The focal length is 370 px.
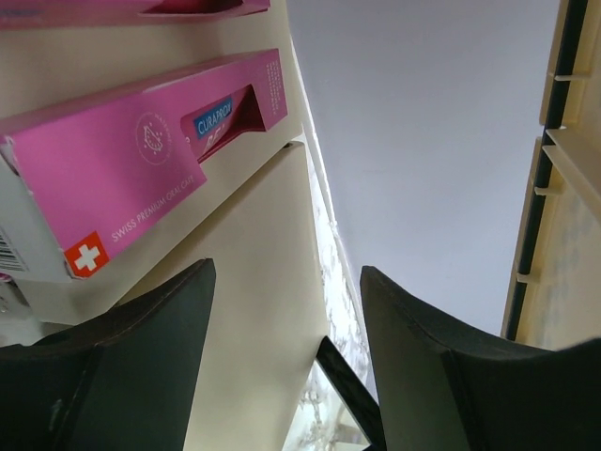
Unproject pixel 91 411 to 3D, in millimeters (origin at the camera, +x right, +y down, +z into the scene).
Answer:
(-38, 33, 66)

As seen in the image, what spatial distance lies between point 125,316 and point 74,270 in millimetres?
17

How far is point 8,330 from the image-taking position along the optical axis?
0.432ft

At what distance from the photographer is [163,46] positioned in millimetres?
159

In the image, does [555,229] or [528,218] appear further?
[528,218]

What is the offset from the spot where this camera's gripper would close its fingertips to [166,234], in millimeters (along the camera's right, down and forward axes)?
(-56, -17, 17)

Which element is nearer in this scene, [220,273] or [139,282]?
[139,282]

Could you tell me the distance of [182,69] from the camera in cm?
16.3

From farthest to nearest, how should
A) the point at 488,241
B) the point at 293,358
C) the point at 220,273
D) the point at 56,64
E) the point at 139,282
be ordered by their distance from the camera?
the point at 488,241 → the point at 293,358 → the point at 220,273 → the point at 139,282 → the point at 56,64

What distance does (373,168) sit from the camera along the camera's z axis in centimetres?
48.0

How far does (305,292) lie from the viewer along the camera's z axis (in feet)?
1.17

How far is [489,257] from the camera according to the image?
55.9cm

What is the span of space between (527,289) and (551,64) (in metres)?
0.18

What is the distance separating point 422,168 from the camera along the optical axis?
0.46 metres

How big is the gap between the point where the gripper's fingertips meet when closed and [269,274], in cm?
12.8

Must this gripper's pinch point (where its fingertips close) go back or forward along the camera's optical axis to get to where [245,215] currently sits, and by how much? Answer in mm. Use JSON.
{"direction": "forward", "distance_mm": 88}

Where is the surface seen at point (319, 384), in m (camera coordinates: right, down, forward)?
(0.024, 0.220, 0.521)

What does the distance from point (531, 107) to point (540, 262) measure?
0.552 ft

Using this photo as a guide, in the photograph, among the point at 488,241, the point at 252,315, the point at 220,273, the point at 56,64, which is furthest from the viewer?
the point at 488,241

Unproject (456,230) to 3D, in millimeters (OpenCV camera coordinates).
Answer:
(223, 1, 530)

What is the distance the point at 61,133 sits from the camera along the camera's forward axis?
0.08 metres

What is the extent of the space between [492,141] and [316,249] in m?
0.23

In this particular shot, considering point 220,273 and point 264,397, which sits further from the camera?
point 264,397

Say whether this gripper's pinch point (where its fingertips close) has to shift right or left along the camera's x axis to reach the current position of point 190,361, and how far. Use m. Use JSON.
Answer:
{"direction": "left", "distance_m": 0.030}

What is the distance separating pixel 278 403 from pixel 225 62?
26.2cm

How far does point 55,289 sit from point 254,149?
0.504 ft

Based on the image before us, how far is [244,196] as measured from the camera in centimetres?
23.6
